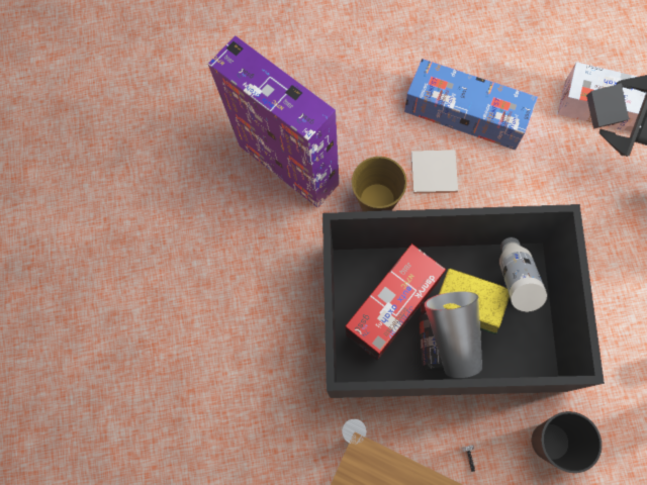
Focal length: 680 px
Input: Give an estimate of the distance between the bottle seen at 521,276 and the point at 357,206. Roughly is fine.
Output: Approximately 333 mm.
Input: please estimate depth for the cup seen at 568,442
Roughly is fine.
Output: It's 1063 mm away.
Input: Check whether the distance from the camera to the bottle seen at 521,276 is below 2000 mm. Return a boolean.
Output: True
Input: At what distance from the camera does the box seen at 394,301 appear? Roughly is fine.
Output: Looks like 1041 mm.
Input: Guess how far the point at 357,206 is from the lens. Roughly is fine.
Output: 1192 mm or so.
